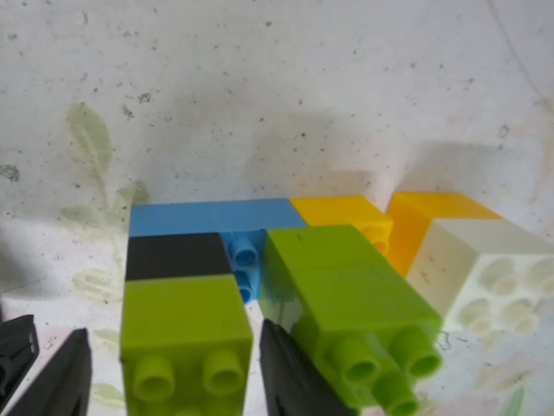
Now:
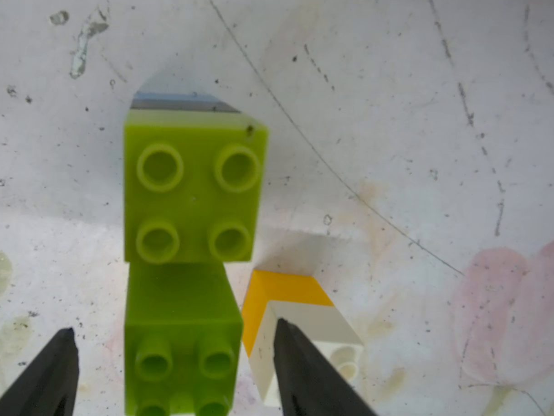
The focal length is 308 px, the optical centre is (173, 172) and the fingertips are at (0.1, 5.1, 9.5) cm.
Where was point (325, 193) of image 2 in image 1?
[507, 99]
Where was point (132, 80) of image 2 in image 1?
out of view
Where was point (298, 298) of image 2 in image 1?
[468, 214]
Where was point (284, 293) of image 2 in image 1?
[449, 210]
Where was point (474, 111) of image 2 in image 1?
out of view
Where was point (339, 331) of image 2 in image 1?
[532, 243]
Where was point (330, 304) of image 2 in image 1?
[505, 219]
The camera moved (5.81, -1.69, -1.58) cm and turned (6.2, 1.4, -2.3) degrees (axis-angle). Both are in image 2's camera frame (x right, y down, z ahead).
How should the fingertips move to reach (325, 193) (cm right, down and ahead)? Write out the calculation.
Same point in image 1: (507, 99)
Lens distortion: small
With the camera's turn undone = (507, 99) rotated by (-6.2, -1.4, 2.3) degrees = (488, 147)
Shift in x = 488 - 325 = 163 px
Pixels from centre = 488 - 173 = 315 px
Depth = (focal length * move right - pixels from centre * move ahead) / shift = (308 * 5.81 - 315 * (-1.58)) / 163 = (1789.48 - (-497.7)) / 163 = 2287.18 / 163 = 14.0 cm
Right of the camera = (x - centre x) * depth / focal length = (325 - 173) * 14.0 / 308 = 6.9 cm
Down from the camera = (y - centre y) * depth / focal length = (193 - 172) * 14.0 / 308 = 1.0 cm
Offset = (right, down, depth) - fingertips = (6.9, 1.0, 14.0) - (0.1, 5.1, 9.5) = (6.8, -4.1, 4.5) cm
Would the fingertips close on that exact spot? no
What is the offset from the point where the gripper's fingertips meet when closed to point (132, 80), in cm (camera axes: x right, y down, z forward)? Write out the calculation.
Same point in image 1: out of view, so can't triangulate
Depth by eye: about 11.7 cm
Right of the camera: about -1.6 cm
Down from the camera: about -3.2 cm
Offset = (right, down, depth) - fingertips = (-1.6, -3.2, 11.7) - (0.1, 5.1, 9.5) = (-1.7, -8.3, 2.2) cm
Would the fingertips close on that exact spot? no
